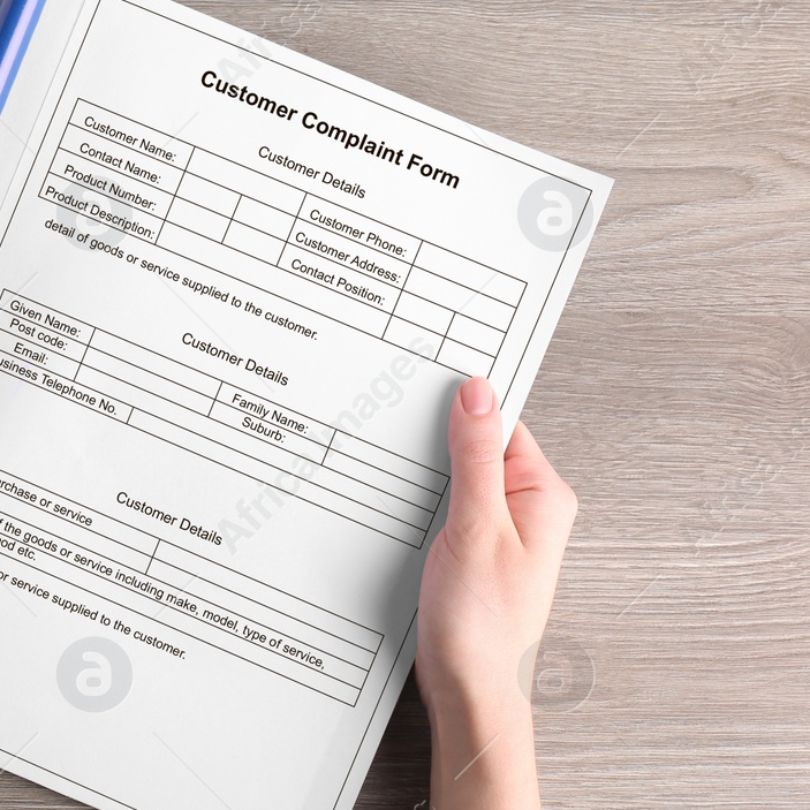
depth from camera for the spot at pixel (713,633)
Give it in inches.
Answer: 19.3 inches
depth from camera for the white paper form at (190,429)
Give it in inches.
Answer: 18.8 inches
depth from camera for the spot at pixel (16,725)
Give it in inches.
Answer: 18.8 inches
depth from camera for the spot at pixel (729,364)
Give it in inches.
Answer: 19.3 inches
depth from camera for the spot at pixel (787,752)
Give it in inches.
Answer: 19.3 inches
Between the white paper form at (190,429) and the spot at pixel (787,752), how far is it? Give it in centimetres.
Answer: 26.9 centimetres
